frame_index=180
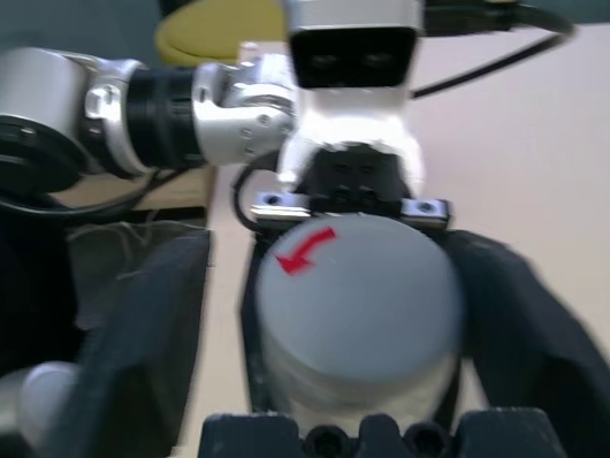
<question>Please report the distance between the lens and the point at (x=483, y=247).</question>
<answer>About 11.3 cm</answer>
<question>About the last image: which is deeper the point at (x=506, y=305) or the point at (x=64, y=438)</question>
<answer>The point at (x=506, y=305)</answer>
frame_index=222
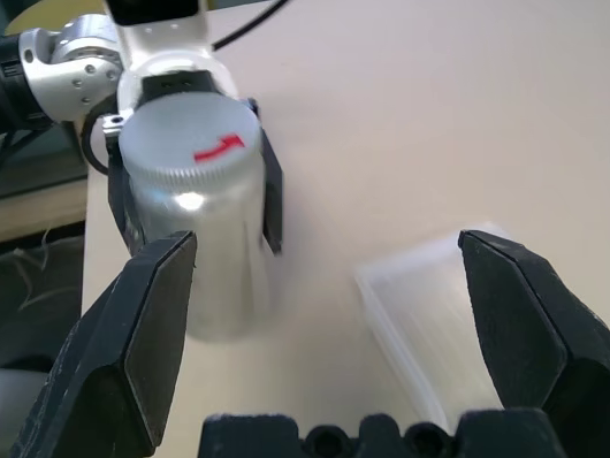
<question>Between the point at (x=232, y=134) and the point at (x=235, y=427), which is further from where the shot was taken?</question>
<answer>The point at (x=232, y=134)</answer>
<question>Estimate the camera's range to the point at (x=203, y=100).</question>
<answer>About 18.2 cm</answer>
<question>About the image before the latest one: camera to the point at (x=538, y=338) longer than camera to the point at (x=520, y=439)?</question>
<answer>Yep</answer>
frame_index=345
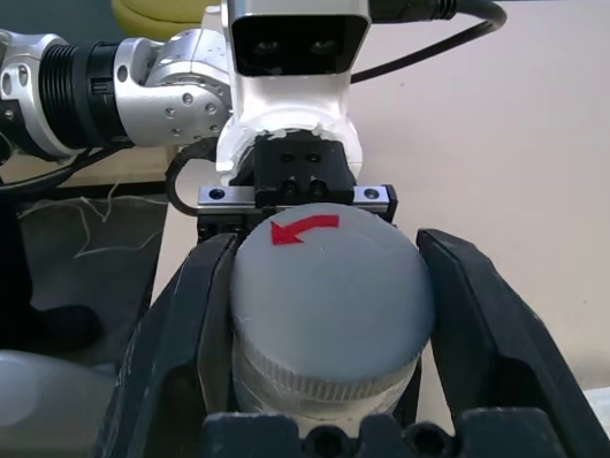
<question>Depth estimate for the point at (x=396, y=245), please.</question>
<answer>About 11.6 cm</answer>
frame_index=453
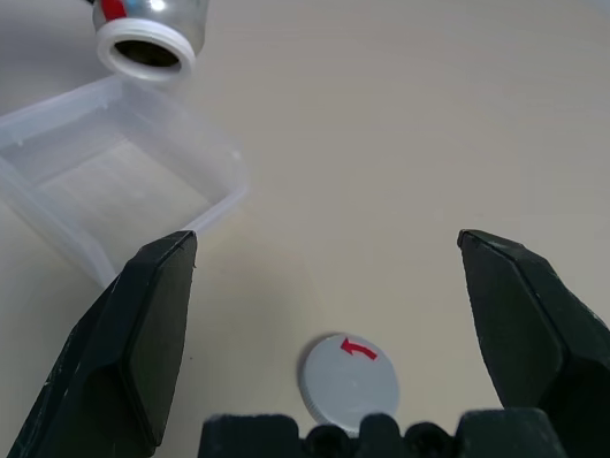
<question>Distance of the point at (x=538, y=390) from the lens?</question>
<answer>About 8.4 cm</answer>
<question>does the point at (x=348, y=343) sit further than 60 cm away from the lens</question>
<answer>Nope</answer>
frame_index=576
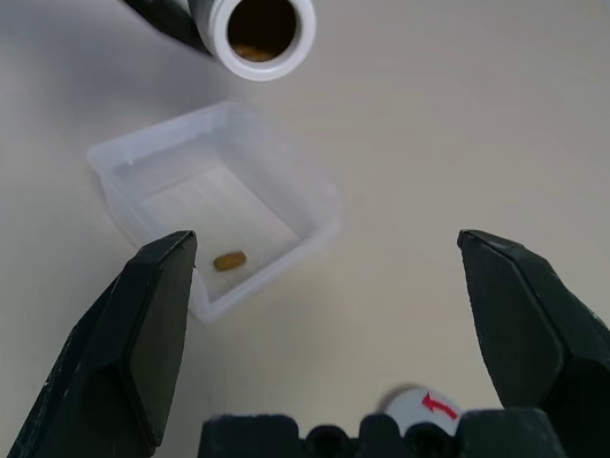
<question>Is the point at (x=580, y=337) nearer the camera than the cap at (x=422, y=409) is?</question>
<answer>Yep</answer>
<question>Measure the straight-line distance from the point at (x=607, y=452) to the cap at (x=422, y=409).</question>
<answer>About 15.8 cm</answer>
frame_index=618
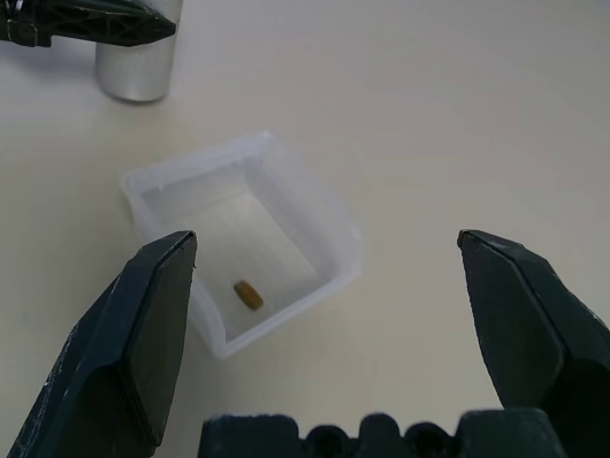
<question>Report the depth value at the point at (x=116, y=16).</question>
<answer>About 27.3 cm</answer>
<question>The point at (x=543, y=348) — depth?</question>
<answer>About 8.3 cm</answer>
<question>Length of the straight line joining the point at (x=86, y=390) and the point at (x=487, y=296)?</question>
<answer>About 8.7 cm</answer>
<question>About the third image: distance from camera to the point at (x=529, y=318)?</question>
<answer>About 8.7 cm</answer>
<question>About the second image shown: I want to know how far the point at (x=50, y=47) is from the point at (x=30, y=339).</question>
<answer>About 88.9 cm</answer>
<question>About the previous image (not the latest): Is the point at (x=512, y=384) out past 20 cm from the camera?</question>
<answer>Nope</answer>
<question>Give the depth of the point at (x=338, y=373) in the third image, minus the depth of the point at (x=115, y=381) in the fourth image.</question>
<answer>2.0 cm</answer>
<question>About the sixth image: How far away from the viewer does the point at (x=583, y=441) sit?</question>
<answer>About 7.9 cm</answer>
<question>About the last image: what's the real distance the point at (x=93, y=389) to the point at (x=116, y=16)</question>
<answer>About 26.9 cm</answer>
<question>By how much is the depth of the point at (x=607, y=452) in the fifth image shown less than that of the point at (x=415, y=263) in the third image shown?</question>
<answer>4.0 cm</answer>
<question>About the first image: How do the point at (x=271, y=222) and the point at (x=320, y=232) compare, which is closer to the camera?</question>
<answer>The point at (x=320, y=232)</answer>
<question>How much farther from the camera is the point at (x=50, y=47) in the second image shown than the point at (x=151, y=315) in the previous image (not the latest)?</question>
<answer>16.7 cm</answer>
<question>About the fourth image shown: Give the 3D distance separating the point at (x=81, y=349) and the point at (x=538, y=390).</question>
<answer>About 8.2 cm</answer>
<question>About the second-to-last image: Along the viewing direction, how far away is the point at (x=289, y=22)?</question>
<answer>About 20.8 cm</answer>
